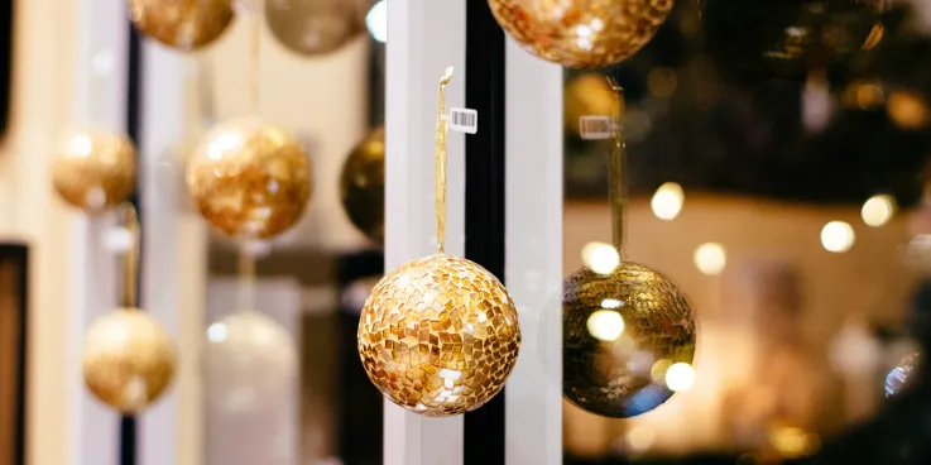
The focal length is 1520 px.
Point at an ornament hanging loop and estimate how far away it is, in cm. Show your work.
Location: (441, 162)
Edges: (440, 252), (447, 67)
Size in the image = sqrt((447 - 440)**2 + (252 - 67)**2) = 185 px
Physical size ~ 9.6 cm
Depth = focal length * physical size / size in the image = 1520 * 9.6 / 185 = 78.9 cm
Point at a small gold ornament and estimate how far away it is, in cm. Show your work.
Location: (440, 324)
Edges: (437, 415), (447, 68)
Size in the image = sqrt((447 - 437)**2 + (415 - 68)**2) = 347 px
Physical size ~ 16.7 cm
Depth = focal length * physical size / size in the image = 1520 * 16.7 / 347 = 73.2 cm
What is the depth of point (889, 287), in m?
0.84
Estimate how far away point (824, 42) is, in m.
0.82
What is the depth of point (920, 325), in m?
0.84
